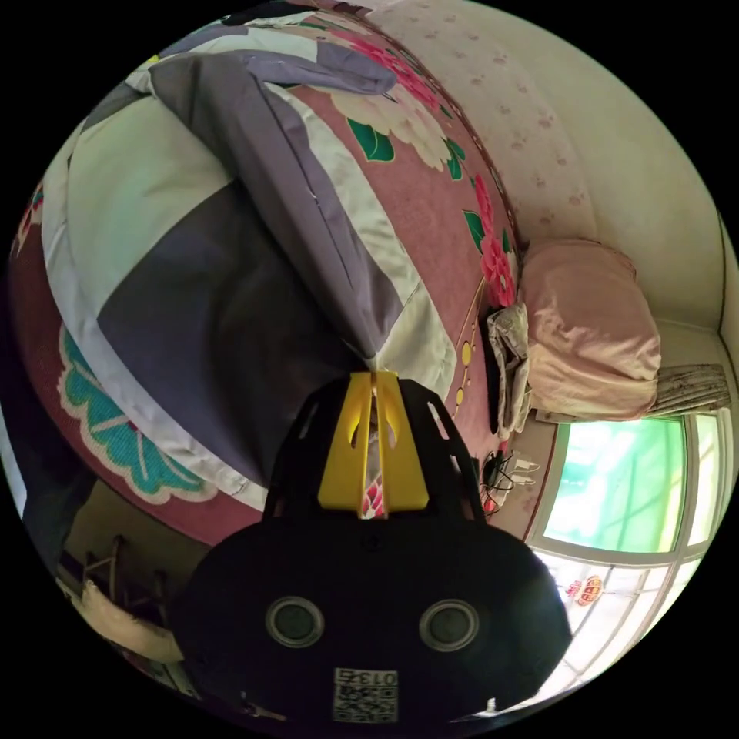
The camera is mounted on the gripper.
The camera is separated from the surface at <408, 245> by 34.2 centimeters.
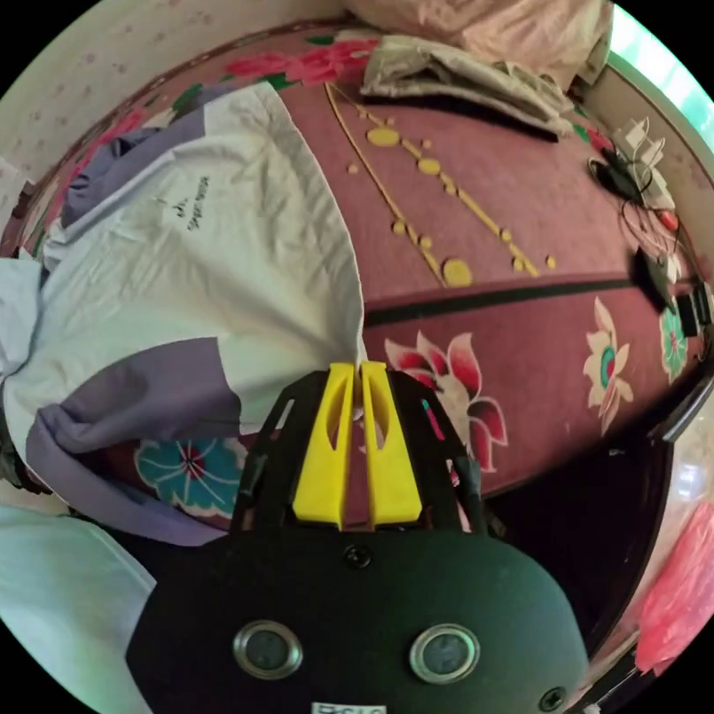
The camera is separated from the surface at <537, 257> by 29.3 centimeters.
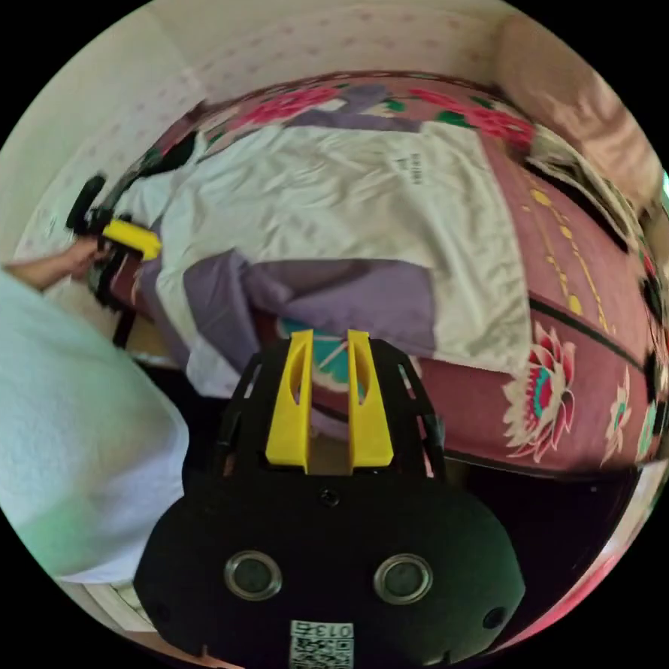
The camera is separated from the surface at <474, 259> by 28.8 centimeters.
